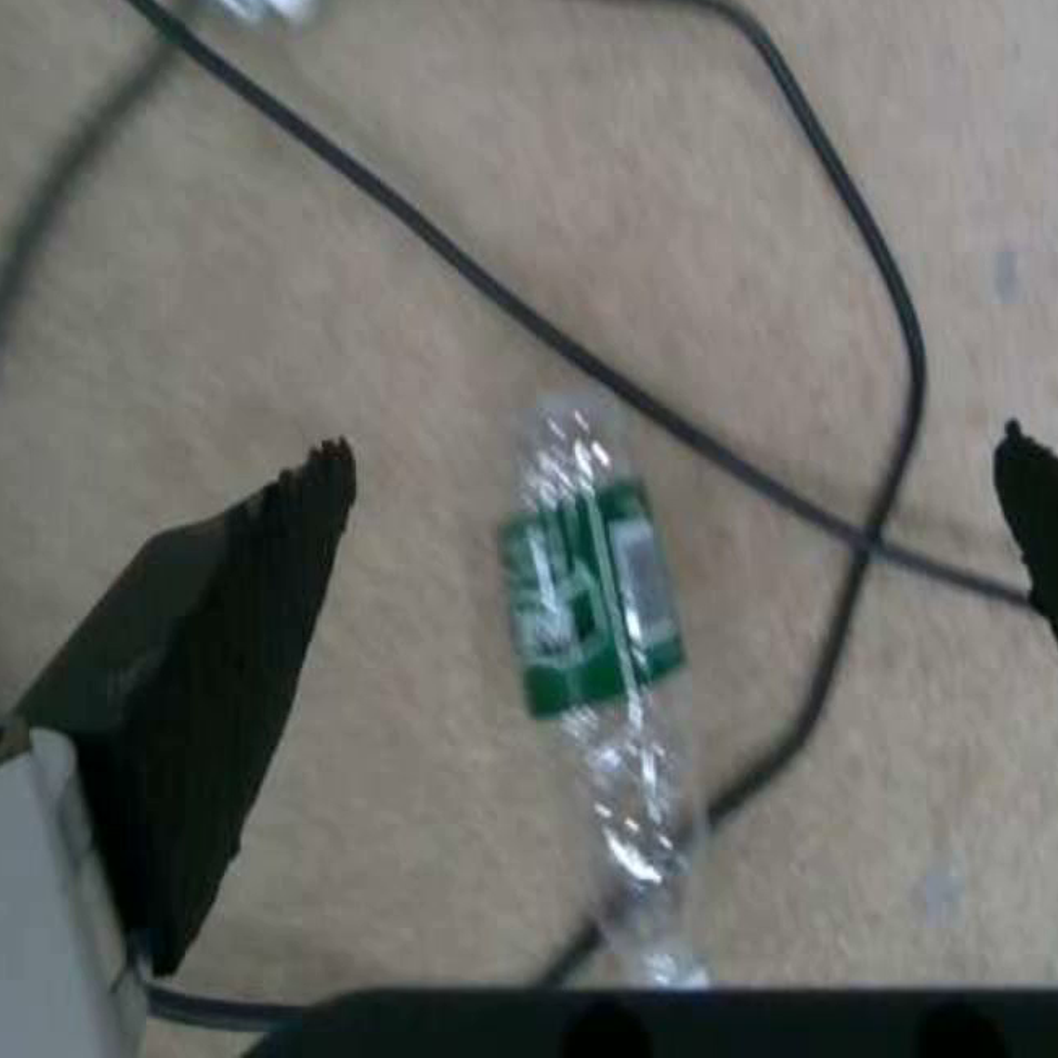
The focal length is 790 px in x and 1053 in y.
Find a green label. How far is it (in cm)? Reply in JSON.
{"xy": [595, 629], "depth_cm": 26.0}
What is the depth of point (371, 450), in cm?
30.1
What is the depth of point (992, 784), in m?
0.331
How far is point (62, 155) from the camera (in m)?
0.289
